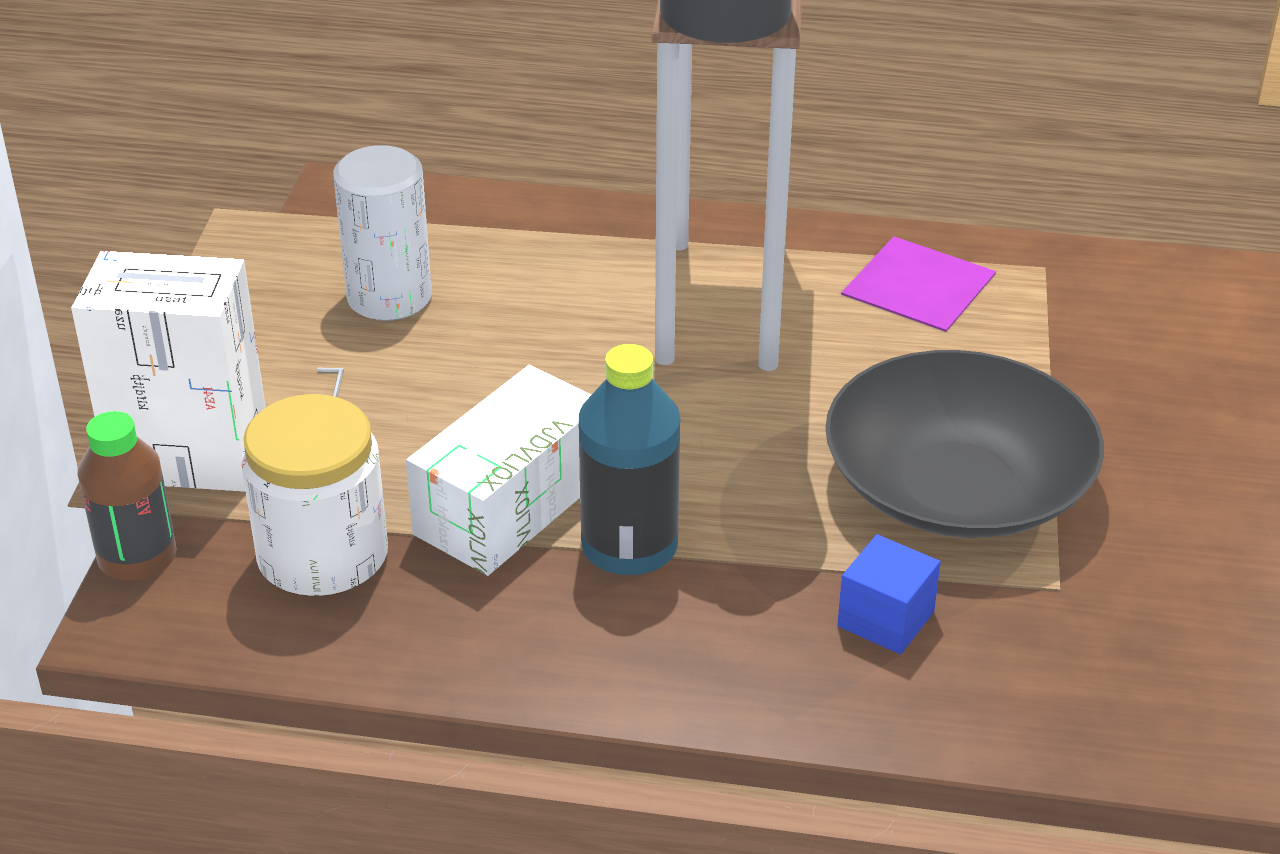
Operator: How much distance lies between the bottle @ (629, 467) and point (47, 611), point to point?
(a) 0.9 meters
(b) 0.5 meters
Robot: a
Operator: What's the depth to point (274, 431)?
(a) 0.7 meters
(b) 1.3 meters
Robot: b
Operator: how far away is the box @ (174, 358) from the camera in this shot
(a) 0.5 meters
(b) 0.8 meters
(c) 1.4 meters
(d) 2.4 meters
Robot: c
